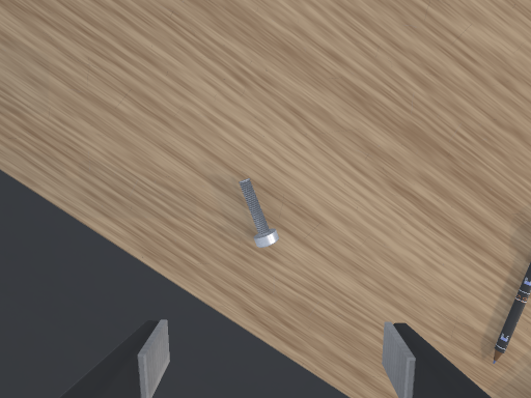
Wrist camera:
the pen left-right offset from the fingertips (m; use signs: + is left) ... -0.199
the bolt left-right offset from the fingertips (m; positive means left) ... +0.008
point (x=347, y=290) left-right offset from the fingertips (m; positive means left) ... -0.063
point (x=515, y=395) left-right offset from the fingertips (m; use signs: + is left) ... -0.217
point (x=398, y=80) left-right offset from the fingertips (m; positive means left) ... -0.093
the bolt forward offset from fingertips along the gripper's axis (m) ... 0.140
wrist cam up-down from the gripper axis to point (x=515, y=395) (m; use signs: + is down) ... +0.153
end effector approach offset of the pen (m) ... 0.149
